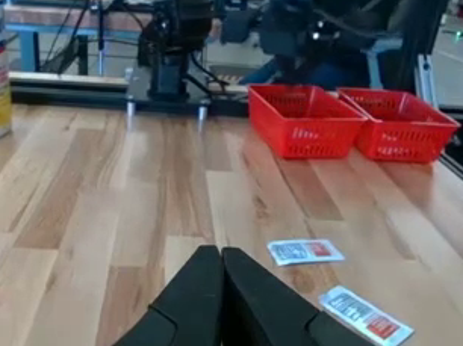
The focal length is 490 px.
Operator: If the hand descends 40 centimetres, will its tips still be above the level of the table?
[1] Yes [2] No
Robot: 2
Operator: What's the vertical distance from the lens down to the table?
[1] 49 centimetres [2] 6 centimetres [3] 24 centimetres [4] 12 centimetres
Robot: 3
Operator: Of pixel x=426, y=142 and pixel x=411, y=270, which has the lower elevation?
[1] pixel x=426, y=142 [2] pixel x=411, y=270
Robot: 2
